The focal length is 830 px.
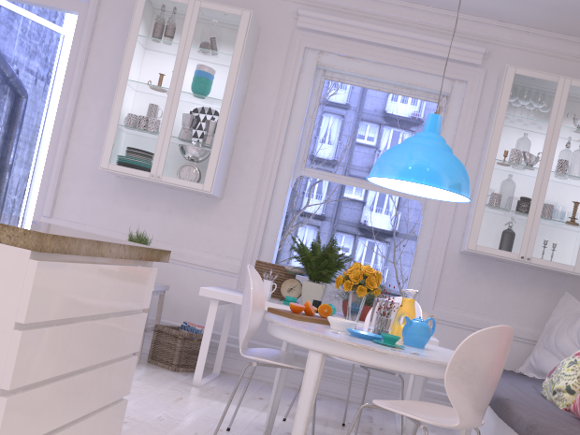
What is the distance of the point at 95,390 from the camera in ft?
8.31

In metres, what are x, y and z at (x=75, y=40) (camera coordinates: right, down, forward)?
(-1.62, -1.33, 6.49)

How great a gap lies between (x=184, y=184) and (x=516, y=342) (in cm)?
264

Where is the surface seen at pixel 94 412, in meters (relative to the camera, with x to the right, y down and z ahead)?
(-0.62, 0.61, 2.63)

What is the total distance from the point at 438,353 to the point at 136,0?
388 centimetres

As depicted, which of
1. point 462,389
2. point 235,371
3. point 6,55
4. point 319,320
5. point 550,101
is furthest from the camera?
point 6,55

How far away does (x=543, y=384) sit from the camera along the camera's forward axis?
14.2ft

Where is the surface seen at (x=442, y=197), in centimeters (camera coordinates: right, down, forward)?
(84, -11, 456)

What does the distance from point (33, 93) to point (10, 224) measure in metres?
5.61

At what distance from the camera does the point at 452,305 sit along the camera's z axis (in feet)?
19.7

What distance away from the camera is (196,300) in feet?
20.3

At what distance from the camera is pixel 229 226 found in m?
6.21

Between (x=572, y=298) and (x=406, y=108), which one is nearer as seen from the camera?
(x=572, y=298)

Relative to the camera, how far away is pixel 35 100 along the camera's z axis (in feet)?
24.1

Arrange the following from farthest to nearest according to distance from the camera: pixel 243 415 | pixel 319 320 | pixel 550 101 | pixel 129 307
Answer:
pixel 550 101, pixel 243 415, pixel 319 320, pixel 129 307

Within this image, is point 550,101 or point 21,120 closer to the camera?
point 550,101

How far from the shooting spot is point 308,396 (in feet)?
11.4

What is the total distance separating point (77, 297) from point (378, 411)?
3.91 metres

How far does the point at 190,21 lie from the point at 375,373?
9.30 feet

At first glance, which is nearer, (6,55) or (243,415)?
(243,415)

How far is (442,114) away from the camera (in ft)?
20.5

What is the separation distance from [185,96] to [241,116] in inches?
20.5

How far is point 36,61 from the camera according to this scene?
7.31 metres
